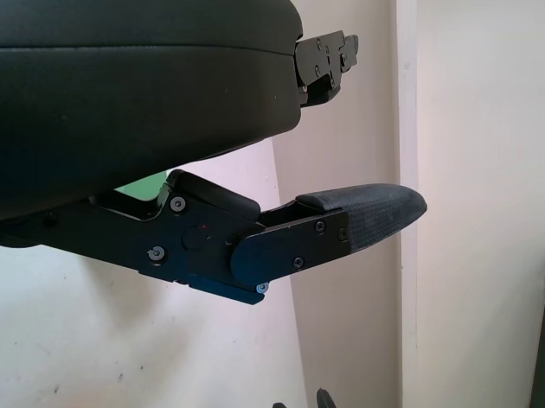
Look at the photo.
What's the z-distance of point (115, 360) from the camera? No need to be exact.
24 centimeters.
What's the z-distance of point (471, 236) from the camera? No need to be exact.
60 centimeters.
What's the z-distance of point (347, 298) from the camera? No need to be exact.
69 centimeters.
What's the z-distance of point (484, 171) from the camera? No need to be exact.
56 centimeters.
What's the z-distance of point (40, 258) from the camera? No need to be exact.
19 centimeters.
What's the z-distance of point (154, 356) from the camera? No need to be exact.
28 centimeters.
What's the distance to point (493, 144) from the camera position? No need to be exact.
55 centimeters.
